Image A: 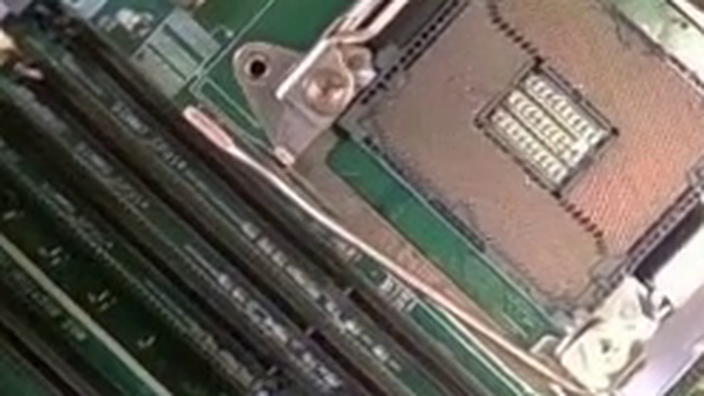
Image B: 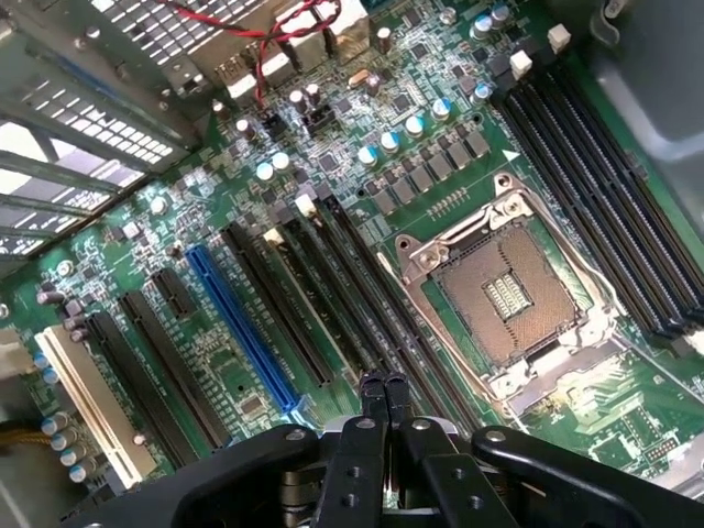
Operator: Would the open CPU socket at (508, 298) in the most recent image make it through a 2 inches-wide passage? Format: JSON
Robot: {"answer": false}
